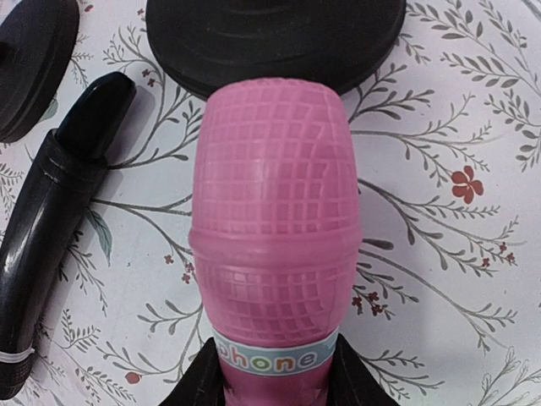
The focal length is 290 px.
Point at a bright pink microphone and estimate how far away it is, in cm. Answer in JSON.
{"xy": [275, 234], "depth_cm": 6.0}
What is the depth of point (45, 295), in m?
0.112
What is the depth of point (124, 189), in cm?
11.7
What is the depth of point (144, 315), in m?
0.116
